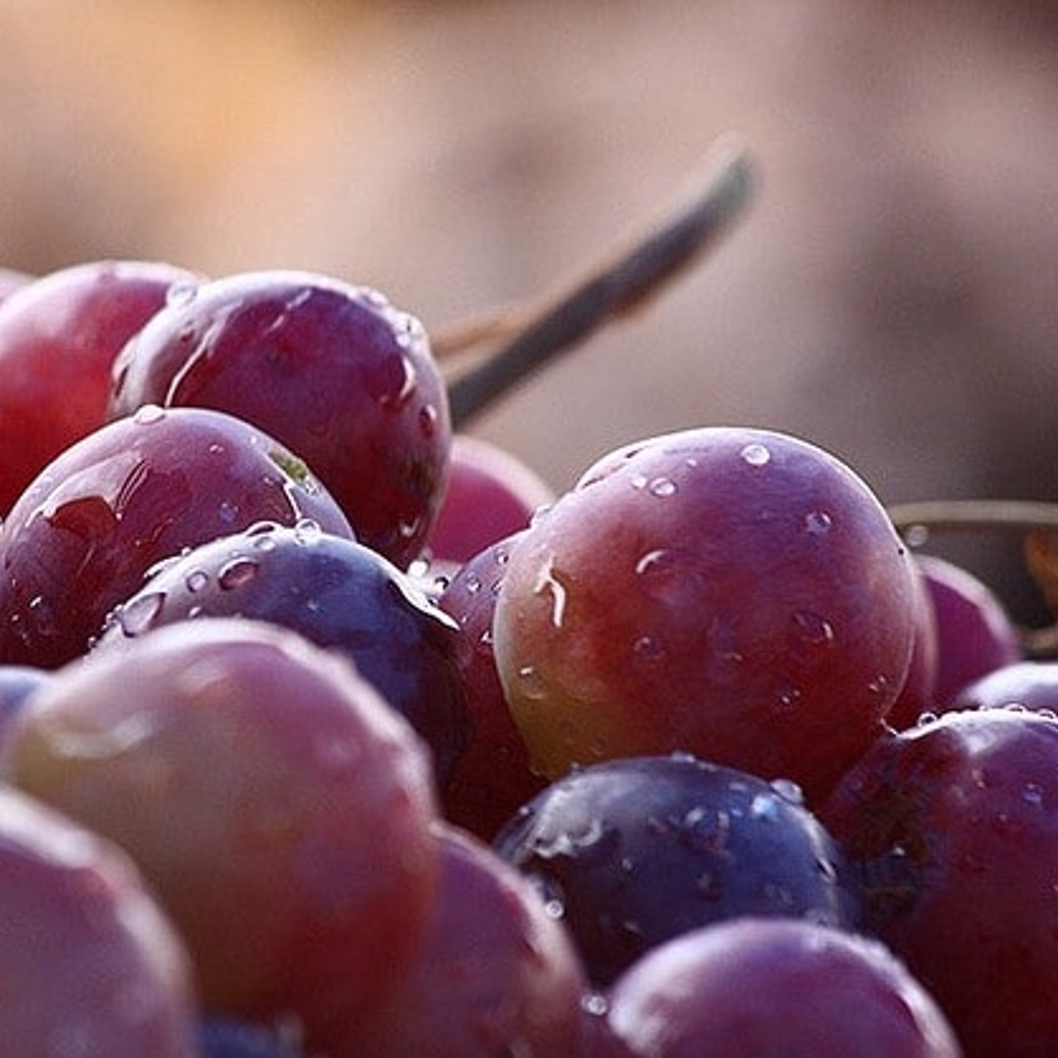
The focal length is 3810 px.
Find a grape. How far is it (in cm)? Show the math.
Location: (246, 811)
Endpoints: (84, 659), (408, 963)
Span in pixels = sqrt((408 - 84)^2 + (963 - 659)^2) = 444 px
True span: about 1.9 cm
Depth = focal length * true span / span in pixels = 3810 * 1.9 / 444 = 16.3 cm
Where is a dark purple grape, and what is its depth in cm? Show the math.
Location: (322, 613)
Endpoints: (173, 560), (461, 677)
Span in pixels = sqrt((461 - 173)^2 + (677 - 560)^2) = 311 px
True span: about 1.6 cm
Depth = focal length * true span / span in pixels = 3810 * 1.6 / 311 = 19.6 cm
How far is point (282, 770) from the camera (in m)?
0.166
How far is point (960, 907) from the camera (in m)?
0.201
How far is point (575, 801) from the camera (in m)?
0.196
